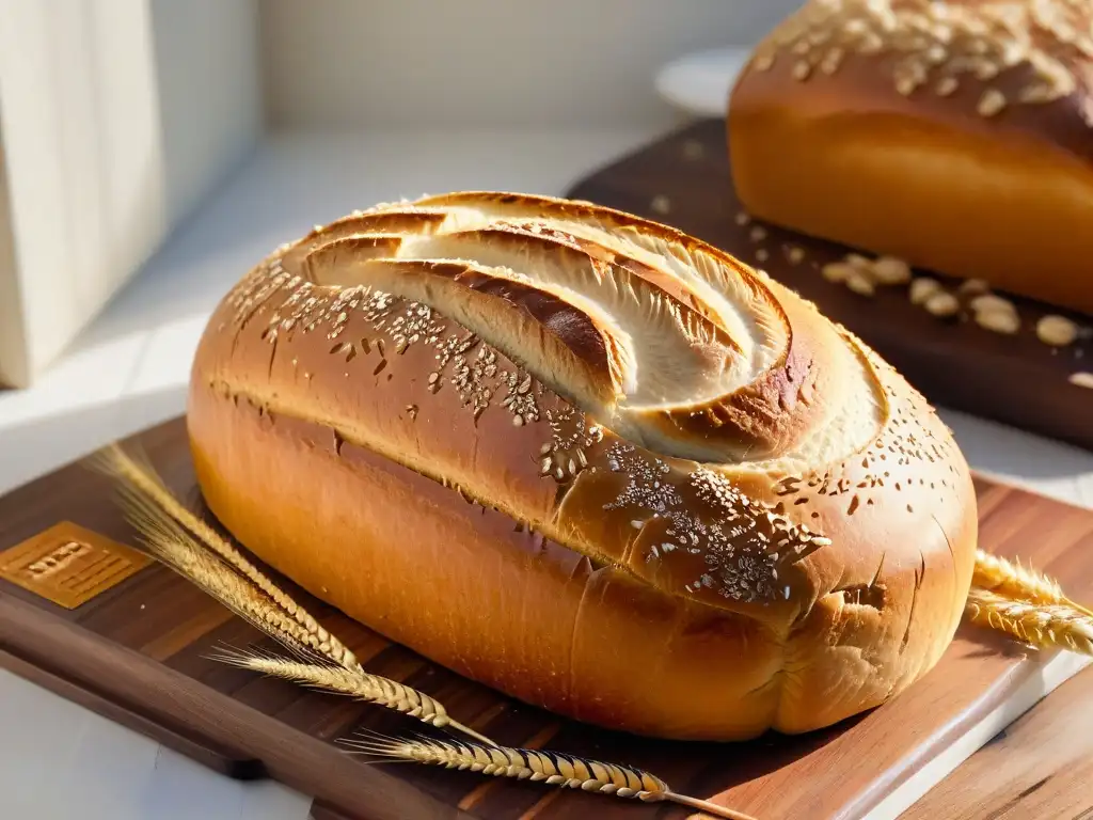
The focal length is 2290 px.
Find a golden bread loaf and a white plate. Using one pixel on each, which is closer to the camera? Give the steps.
Golden bread loaf: pixel (586, 466), depth ≈ 64.3 cm
White plate: pixel (701, 80), depth ≈ 114.1 cm
Depths: 64.3 < 114.1
Closer: golden bread loaf
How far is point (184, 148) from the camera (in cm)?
106.8
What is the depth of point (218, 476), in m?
0.748
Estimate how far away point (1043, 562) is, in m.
0.741
